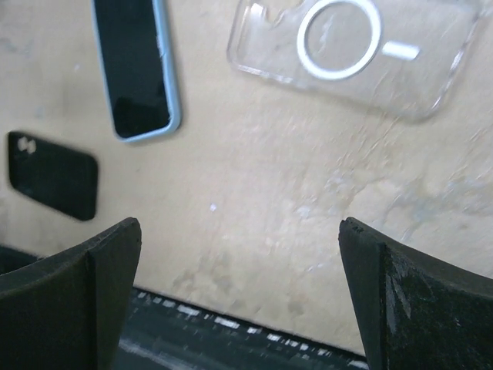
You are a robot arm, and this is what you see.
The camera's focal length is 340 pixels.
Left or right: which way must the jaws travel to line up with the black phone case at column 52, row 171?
Left.
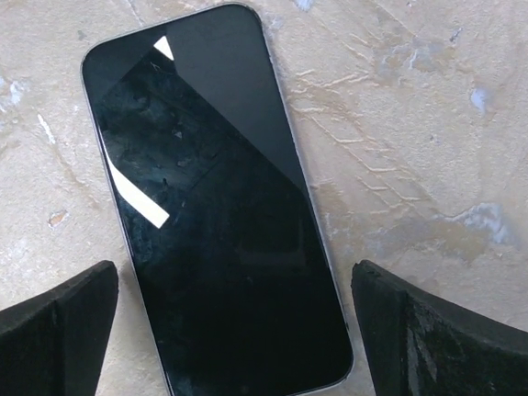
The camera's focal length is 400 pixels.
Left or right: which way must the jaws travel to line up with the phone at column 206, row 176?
Left.
